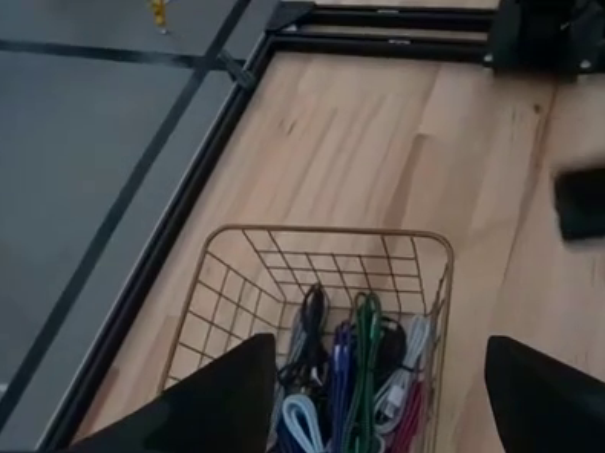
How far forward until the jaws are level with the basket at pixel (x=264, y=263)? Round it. 41 cm.
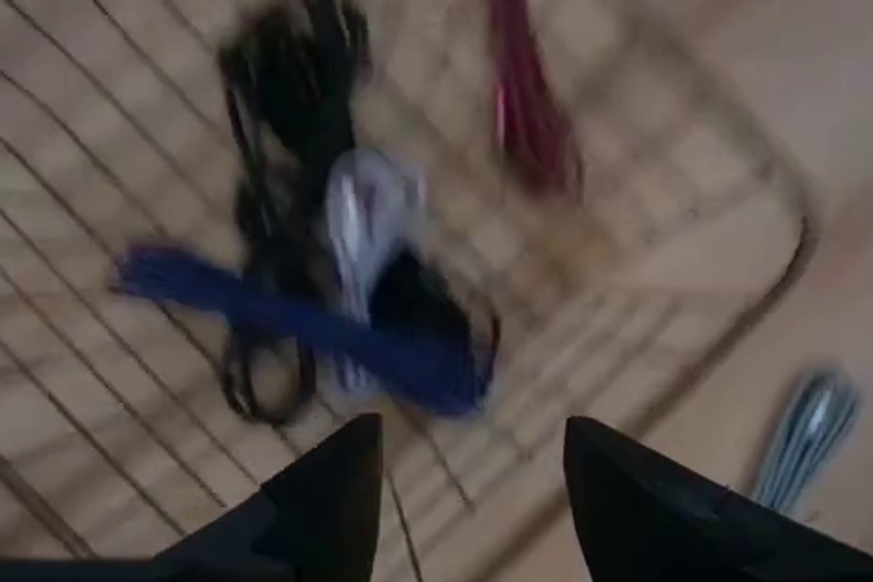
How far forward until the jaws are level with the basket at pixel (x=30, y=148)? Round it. 20 cm.
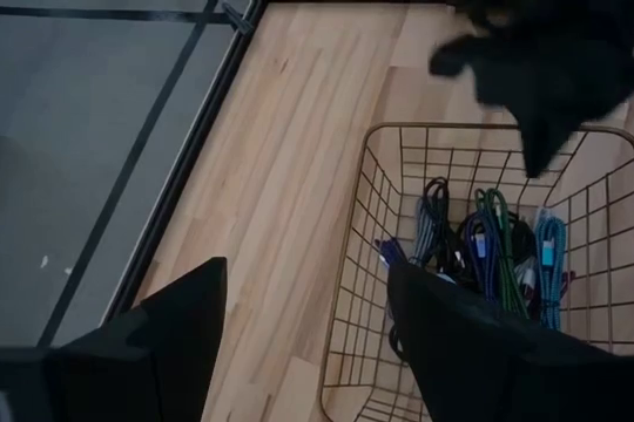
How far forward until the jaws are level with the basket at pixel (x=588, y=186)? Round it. 29 cm.
